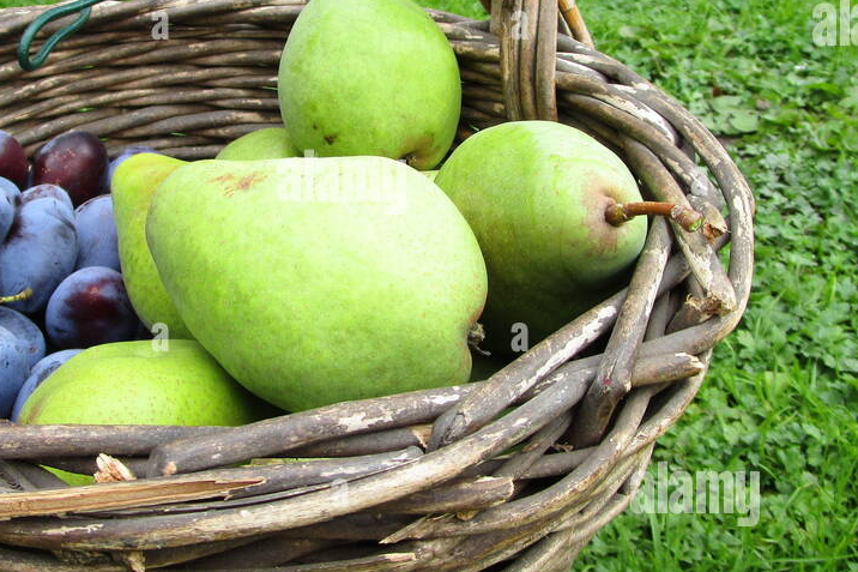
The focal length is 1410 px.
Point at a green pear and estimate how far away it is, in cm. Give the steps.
Location: (319, 275)
Edge pixels: (147, 228), (477, 315)
Span in pixels = √((477 - 147)² + (315 - 228)²) = 341 px
Real span ≈ 10.2 cm
Distance from the camera = focal length · real span / span in pixels = 1410 · 10.2 / 341 = 42.2 cm
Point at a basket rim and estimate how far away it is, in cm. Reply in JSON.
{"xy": [217, 447], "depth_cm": 36.0}
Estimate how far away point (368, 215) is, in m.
0.421
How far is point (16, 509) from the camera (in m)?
0.346
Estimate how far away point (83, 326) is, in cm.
50.4
